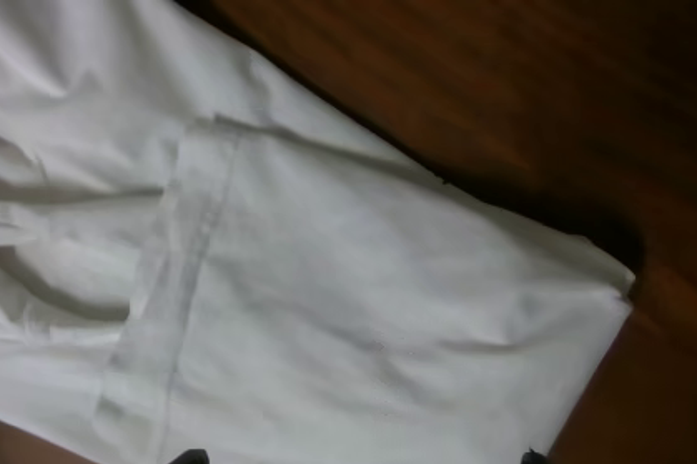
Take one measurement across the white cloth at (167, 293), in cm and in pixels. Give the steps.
Real size ≈ 21.0 cm
Endpoints: (90, 457), (274, 68)
Size in pixels = √((274 - 90)² + (457 - 68)²) = 430 px
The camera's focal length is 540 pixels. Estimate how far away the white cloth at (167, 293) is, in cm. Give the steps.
Depth = focal length · real size / size in pixels = 540 · 21.0 / 430 = 26.4 cm
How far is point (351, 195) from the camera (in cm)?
23.3
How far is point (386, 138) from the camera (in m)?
0.230
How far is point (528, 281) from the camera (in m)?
0.232
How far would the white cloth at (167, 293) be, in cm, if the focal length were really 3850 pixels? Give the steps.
Depth = focal length · real size / size in pixels = 3850 · 21.0 / 430 = 188.0 cm
